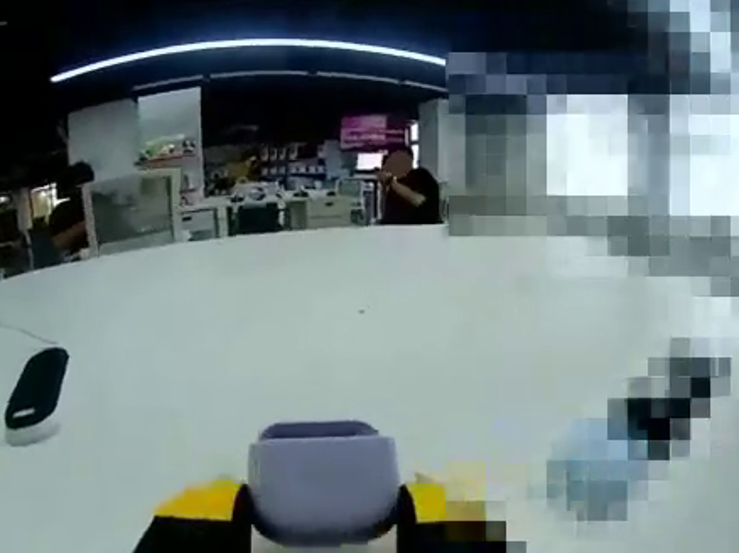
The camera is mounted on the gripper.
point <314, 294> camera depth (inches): 16
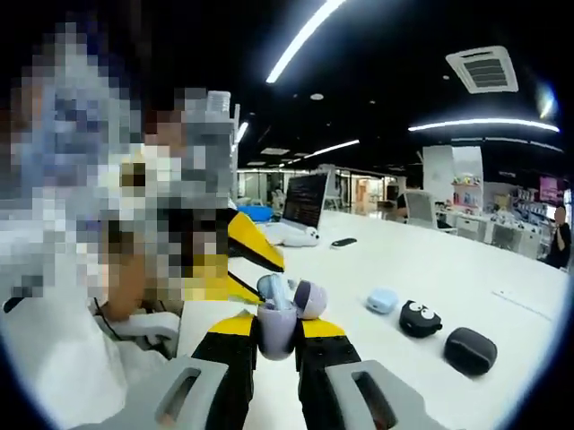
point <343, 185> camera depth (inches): 202
